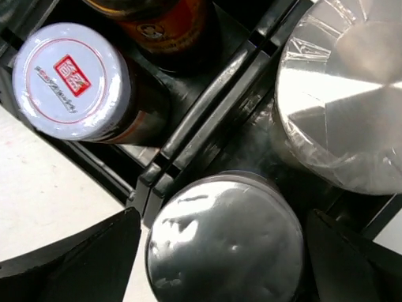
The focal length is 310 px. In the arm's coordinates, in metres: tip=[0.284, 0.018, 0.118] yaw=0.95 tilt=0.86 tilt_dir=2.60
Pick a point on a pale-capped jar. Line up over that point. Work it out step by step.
Pale-capped jar: pixel (66, 81)
Where the gripper would land: (223, 216)
Gap right in the image ≈ -0.083 m
Gap up in the image ≈ 0.068 m
Image right, in the arm's axes = (cos(yaw), sin(yaw)) = (cos(0.95), sin(0.95)) = (0.582, 0.813)
Image up, in the arm's axes = (-sin(yaw), cos(yaw)) = (-0.813, 0.582)
Move = gap right × image right + gap up × image up = -0.083 × (0.582, 0.813) + 0.068 × (-0.813, 0.582) = (-0.104, -0.028) m
Goal = tip + move = (0.284, 0.018) + (-0.104, -0.028) = (0.180, -0.010) m
Distance to move = √((-0.104)² + (-0.028)²) = 0.108 m
Lined up to begin with (within 0.02 m)? 0.108 ≥ 0.02, so no
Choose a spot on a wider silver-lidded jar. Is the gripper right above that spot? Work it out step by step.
Wider silver-lidded jar: pixel (378, 90)
Where the gripper would land: (223, 216)
Gap right in the image ≈ 0.053 m
Gap up in the image ≈ 0.046 m
Image right, in the arm's axes = (cos(yaw), sin(yaw)) = (cos(0.95), sin(0.95)) = (0.582, 0.813)
Image up, in the arm's axes = (-sin(yaw), cos(yaw)) = (-0.813, 0.582)
Move = gap right × image right + gap up × image up = 0.053 × (0.582, 0.813) + 0.046 × (-0.813, 0.582) = (-0.007, 0.070) m
Goal = tip + move = (0.284, 0.018) + (-0.007, 0.070) = (0.277, 0.088) m
Distance to move = √((-0.007)² + 0.070²) = 0.070 m
Lined up (within 0.02 m)? 0.070 ≥ 0.02, so no
